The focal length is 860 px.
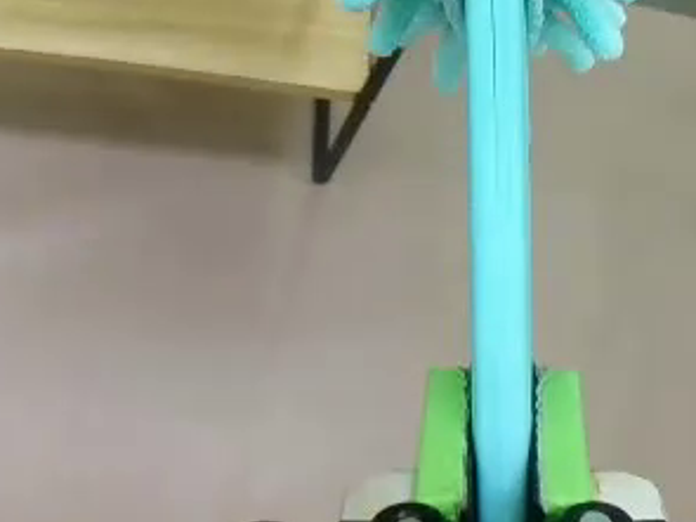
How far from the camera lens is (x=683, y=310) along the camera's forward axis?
678 millimetres

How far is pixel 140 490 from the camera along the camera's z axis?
22.11 inches

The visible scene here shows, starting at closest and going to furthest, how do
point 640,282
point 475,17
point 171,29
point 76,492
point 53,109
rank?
point 475,17 → point 171,29 → point 76,492 → point 53,109 → point 640,282

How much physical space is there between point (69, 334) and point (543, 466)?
506 mm

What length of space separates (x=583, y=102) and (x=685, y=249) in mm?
154

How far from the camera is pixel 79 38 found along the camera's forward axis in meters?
0.46

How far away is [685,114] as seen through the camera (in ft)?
2.38

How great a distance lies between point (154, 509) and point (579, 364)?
33.5cm

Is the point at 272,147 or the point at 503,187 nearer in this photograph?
the point at 503,187

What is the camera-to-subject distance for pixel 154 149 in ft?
2.03

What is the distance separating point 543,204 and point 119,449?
14.76 inches

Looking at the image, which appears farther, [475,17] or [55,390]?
[55,390]

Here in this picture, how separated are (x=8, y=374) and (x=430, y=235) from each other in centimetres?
32.6

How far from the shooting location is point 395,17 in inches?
5.87

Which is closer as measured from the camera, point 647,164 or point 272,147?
point 272,147

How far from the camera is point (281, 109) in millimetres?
646

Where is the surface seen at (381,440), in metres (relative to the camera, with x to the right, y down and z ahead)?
(0.021, 0.128, 0.603)

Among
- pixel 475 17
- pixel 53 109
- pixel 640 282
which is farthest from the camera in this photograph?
pixel 640 282

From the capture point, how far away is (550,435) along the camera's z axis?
0.12 metres

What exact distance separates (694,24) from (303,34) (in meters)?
0.46

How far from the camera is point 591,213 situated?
2.232ft

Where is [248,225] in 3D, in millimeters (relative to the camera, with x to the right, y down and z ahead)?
(-72, -25, 620)

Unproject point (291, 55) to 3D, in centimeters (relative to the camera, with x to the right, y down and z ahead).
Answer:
(-3.4, -11.6, 48.0)
